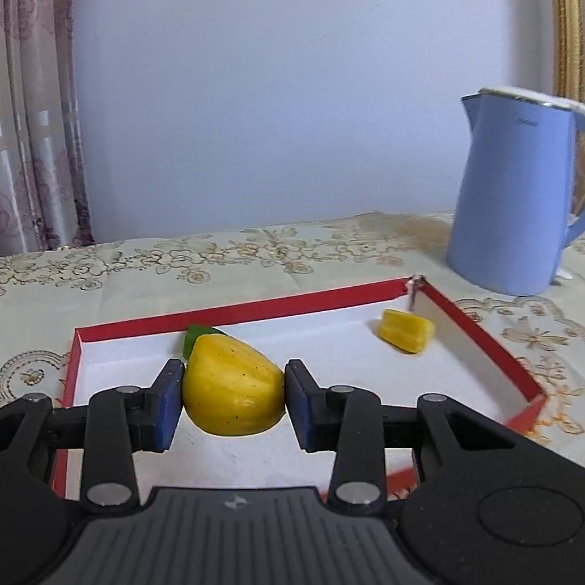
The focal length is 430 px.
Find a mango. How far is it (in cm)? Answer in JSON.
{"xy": [233, 390], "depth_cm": 13.1}
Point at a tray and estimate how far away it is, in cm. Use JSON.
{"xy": [488, 339], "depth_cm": 29.5}
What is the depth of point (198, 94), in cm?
107.6
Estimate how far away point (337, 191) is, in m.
1.11
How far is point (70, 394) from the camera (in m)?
0.27
